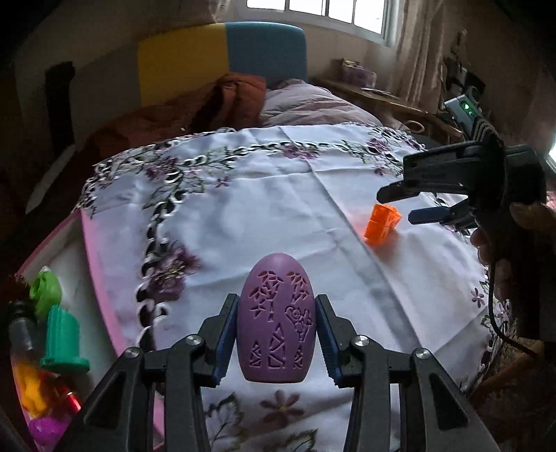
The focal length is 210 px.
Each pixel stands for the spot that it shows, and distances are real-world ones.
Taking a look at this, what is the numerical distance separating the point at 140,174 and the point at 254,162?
7.71 inches

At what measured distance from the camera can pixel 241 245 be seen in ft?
0.676

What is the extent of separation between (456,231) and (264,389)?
0.332m

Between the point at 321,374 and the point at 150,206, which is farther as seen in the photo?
the point at 150,206

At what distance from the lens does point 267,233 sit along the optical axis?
0.219 m

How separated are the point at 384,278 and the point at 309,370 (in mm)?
115

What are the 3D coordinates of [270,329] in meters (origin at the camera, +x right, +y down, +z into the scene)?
(-0.002, 0.040, 0.092)

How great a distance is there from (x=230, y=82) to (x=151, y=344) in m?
0.714

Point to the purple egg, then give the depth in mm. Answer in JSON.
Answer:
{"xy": [277, 318], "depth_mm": 95}

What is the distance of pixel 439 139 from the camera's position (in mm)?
1259

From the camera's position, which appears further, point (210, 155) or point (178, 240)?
point (210, 155)

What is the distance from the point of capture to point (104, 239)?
0.204 m

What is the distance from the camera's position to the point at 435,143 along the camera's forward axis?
51.4cm

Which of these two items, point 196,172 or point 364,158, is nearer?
point 196,172

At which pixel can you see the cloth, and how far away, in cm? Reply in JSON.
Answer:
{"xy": [243, 216], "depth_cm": 23.3}

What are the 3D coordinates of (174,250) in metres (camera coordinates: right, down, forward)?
(-0.101, 0.008, 0.196)

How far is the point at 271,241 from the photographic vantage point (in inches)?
8.41

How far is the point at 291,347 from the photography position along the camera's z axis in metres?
0.090

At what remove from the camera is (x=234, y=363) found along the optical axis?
0.135 m
